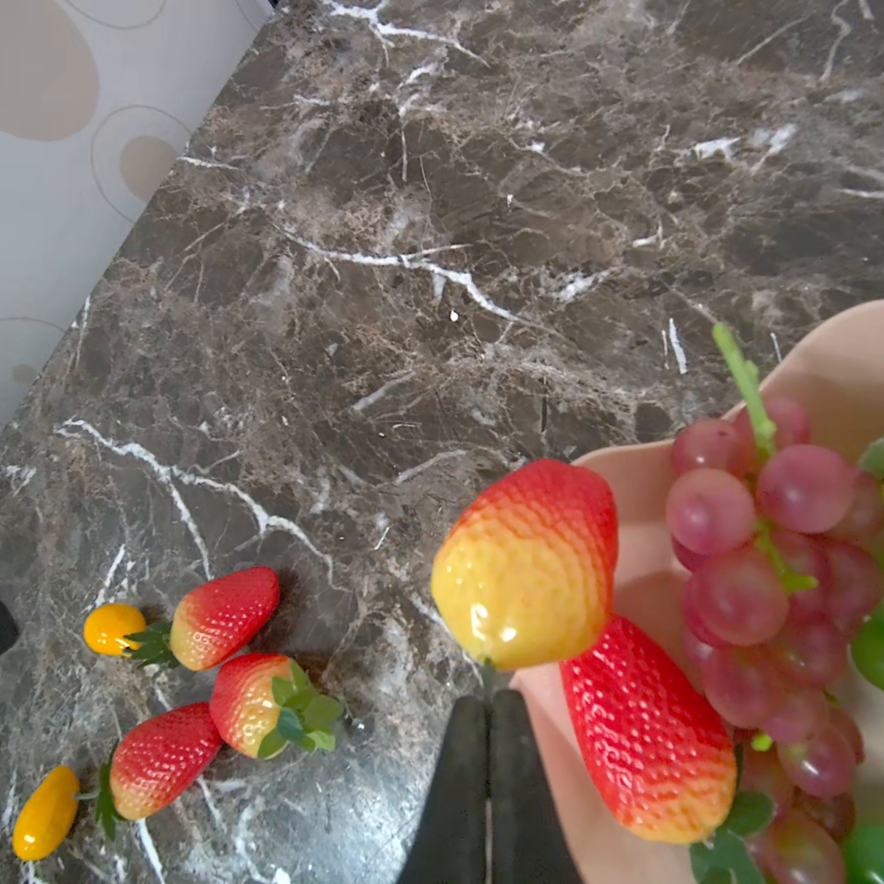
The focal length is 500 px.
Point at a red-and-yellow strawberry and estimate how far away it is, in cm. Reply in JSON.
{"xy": [526, 566], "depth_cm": 10.1}
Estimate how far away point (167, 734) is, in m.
0.242
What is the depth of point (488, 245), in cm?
28.2
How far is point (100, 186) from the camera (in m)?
0.471
